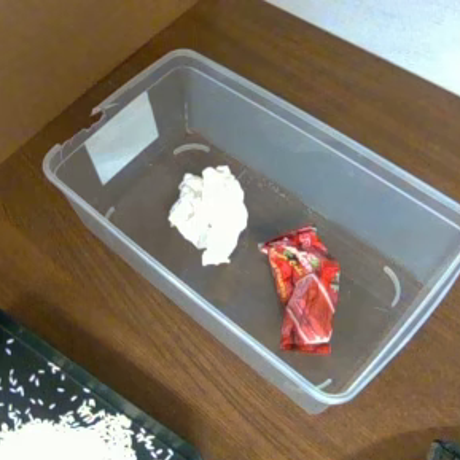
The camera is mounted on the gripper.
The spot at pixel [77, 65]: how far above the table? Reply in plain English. Its height is 4.1 centimetres.
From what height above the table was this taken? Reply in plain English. It's 43.3 centimetres up.
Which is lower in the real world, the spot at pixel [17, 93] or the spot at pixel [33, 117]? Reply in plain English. It's the spot at pixel [33, 117].
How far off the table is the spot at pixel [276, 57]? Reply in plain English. Its height is 0.0 centimetres.
